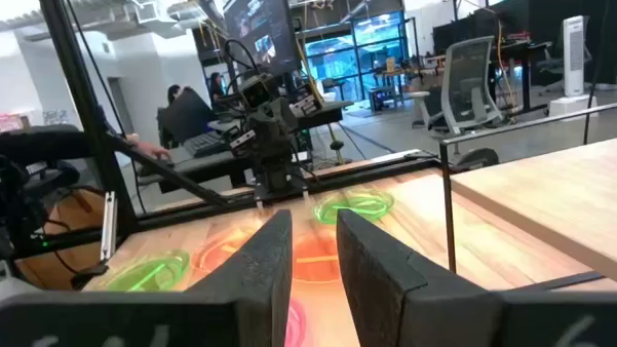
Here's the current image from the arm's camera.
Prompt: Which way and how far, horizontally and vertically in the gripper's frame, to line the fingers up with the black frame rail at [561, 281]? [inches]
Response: 11.1 right / 7.2 down

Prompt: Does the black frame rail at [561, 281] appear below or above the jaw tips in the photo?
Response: below

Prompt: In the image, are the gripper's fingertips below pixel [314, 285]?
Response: no

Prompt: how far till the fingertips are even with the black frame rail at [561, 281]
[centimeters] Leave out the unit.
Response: 18.8

